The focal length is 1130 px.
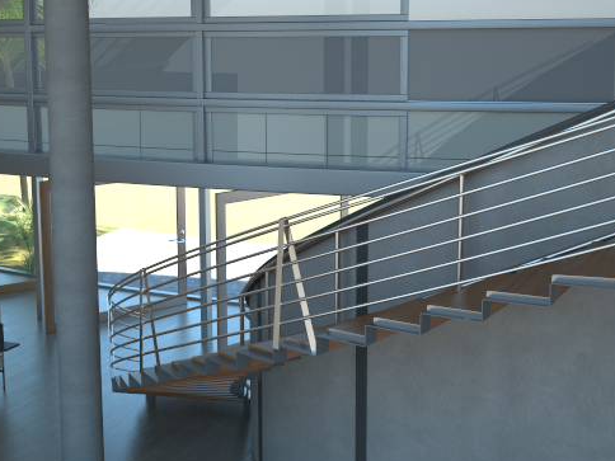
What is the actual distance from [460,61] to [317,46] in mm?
1625

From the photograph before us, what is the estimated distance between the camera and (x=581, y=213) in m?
6.97

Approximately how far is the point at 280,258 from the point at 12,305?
388 inches

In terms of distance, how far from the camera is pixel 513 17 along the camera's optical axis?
12.1 metres

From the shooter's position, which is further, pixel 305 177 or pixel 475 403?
pixel 305 177

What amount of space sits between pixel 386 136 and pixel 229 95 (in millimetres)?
1950

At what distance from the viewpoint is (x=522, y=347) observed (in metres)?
7.30

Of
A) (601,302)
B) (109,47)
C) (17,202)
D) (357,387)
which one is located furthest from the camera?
(17,202)

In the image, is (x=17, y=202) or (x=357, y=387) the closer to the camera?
(x=357, y=387)

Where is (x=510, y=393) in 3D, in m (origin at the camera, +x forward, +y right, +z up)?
(7.40, 1.30, -1.05)

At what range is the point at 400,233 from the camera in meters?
6.16

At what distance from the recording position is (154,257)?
50.2 feet

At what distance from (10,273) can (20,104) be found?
299 cm

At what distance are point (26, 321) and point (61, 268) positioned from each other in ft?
17.9

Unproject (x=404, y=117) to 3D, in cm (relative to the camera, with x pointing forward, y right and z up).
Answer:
(1255, 107, 125)

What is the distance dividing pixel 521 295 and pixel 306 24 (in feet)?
23.8

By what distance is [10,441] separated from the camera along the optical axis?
34.9ft

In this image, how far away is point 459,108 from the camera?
1233 cm

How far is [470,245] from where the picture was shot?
7394 mm

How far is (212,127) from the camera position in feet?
43.8

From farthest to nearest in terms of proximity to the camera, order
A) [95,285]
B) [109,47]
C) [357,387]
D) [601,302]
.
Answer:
[109,47]
[95,285]
[357,387]
[601,302]

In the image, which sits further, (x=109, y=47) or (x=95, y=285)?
(x=109, y=47)

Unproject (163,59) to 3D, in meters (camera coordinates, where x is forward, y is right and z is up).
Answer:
(13.47, -1.74, 2.07)
